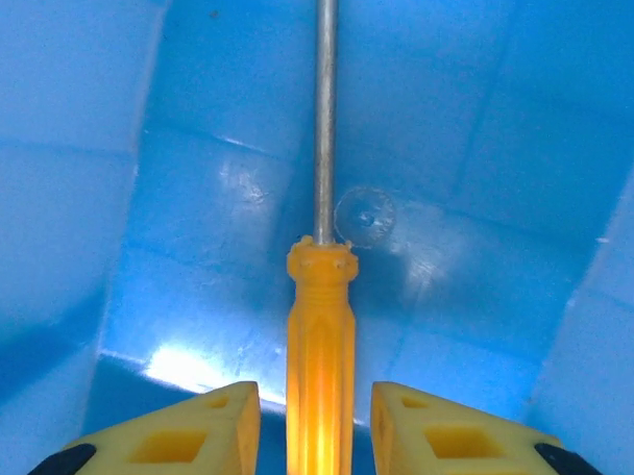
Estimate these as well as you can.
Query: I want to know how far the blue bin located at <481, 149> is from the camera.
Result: about 10.8 cm
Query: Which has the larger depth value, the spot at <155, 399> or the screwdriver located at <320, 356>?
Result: the spot at <155, 399>
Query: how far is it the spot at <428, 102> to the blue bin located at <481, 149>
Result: about 1.9 cm
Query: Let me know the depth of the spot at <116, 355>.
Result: about 12.0 cm
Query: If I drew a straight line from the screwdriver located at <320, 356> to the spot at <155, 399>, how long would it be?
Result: about 5.7 cm
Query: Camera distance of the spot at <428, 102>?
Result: about 10.6 cm
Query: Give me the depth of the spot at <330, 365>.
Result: about 10.1 cm
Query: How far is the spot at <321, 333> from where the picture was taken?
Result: about 10.0 cm
